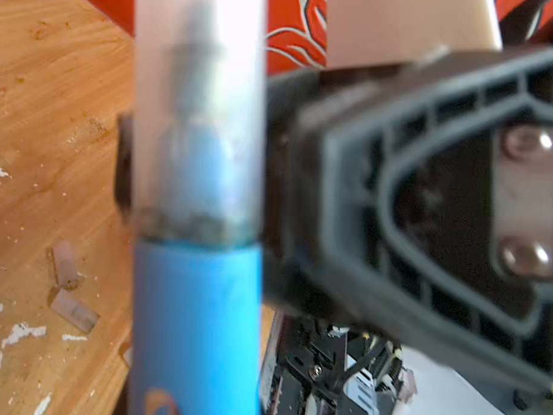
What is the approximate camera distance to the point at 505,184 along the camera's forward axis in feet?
0.310

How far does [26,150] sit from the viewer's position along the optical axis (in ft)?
1.139

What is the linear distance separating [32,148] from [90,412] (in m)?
0.227

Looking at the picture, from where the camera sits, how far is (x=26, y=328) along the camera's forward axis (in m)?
0.268

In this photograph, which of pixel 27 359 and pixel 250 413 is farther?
pixel 27 359

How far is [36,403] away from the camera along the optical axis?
250 mm

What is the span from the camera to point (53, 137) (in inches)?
14.90

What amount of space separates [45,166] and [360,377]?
38.1cm

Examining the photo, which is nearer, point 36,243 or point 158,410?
point 158,410

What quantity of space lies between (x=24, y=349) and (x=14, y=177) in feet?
0.473

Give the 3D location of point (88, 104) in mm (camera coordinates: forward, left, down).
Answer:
(446, 227, -116)

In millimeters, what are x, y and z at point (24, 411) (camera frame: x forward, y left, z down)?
(243, 157, 119)

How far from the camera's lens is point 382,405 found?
47.8cm

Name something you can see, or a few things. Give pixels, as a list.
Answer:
- short blue plastic marker pen (196, 355)
- loose clear cap (65, 263)
- stubby clear plastic tube cap (202, 43)

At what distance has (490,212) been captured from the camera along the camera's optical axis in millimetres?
95

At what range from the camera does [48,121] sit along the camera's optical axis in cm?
38.6

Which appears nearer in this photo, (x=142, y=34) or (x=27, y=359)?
(x=142, y=34)

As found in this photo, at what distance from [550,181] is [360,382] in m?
0.421
